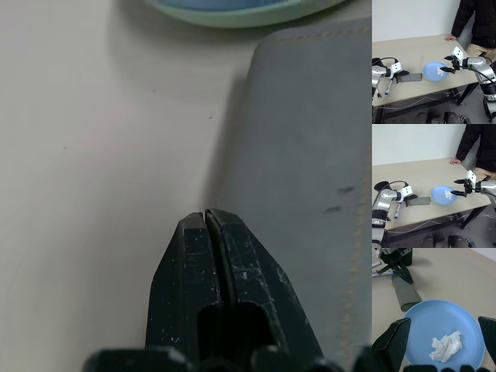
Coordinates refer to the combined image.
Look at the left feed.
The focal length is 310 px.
Q: how much deeper in the frame is the spot at pixel [371, 311] than the spot at pixel [222, 261]
Measure in centimetres. Reply in plain English.
A: The spot at pixel [371, 311] is farther by 3.2 centimeters.
Q: Distance between the spot at pixel [222, 261] and the mint green plate seen at [238, 14] please
Measure in centimetres. Reply in plain English.
A: ~12.1 centimeters
Q: Tell me which of the mint green plate seen at [238, 14] and the spot at pixel [195, 74] sits nearer to the lens. Reply in plain English.
A: It looks like the mint green plate seen at [238, 14] is nearer.
Q: Please report the distance between the lens and the spot at pixel [147, 219]. Measure in centimetres. Reply in plain English.
A: Around 15.0 centimeters.
Q: How far off is the spot at pixel [147, 219] from the spot at pixel [195, 74] in centimetres? Reply in plain English.
A: My estimate is 8.1 centimeters.
